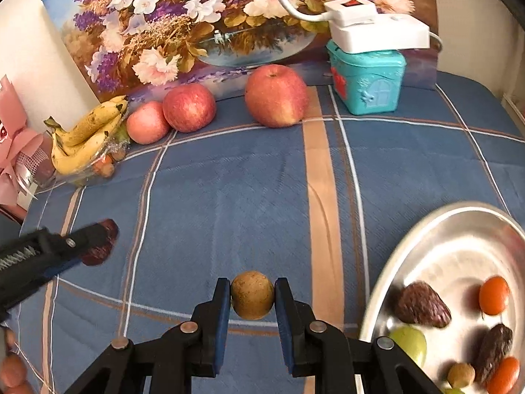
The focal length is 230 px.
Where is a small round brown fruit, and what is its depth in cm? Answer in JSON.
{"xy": [253, 295], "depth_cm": 11.5}
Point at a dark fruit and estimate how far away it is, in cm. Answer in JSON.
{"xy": [102, 252], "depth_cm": 15.4}
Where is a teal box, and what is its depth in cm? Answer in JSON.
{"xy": [367, 81], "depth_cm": 18.3}
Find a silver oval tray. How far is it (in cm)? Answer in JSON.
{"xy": [435, 228], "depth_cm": 13.2}
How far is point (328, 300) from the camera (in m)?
0.164
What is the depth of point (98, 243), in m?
0.148
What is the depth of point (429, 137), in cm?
18.8
